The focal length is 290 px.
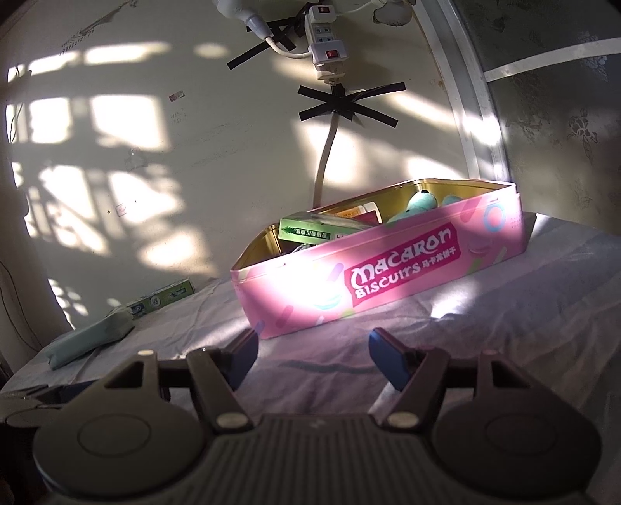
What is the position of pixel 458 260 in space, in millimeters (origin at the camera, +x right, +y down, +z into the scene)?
(133, -6, 250)

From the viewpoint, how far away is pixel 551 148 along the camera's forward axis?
0.359 metres

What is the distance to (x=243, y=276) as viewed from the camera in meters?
0.249

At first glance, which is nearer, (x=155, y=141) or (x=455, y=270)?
(x=455, y=270)

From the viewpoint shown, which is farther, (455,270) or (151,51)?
(151,51)

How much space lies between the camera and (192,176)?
519 millimetres

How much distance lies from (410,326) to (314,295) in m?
0.087

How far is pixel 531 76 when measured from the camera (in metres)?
0.321

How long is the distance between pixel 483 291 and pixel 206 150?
0.526 meters

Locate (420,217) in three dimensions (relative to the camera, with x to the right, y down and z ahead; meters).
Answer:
(0.089, -0.043, 0.237)

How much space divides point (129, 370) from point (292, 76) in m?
0.582

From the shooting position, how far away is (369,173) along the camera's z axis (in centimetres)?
56.3

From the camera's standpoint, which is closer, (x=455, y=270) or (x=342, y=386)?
(x=342, y=386)

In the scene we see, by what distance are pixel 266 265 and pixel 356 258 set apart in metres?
0.077

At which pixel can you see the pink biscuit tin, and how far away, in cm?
[388,272], 25.0 cm

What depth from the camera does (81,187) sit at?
1.572 ft

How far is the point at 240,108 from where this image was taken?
1.613 feet

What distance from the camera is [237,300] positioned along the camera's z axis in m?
0.396
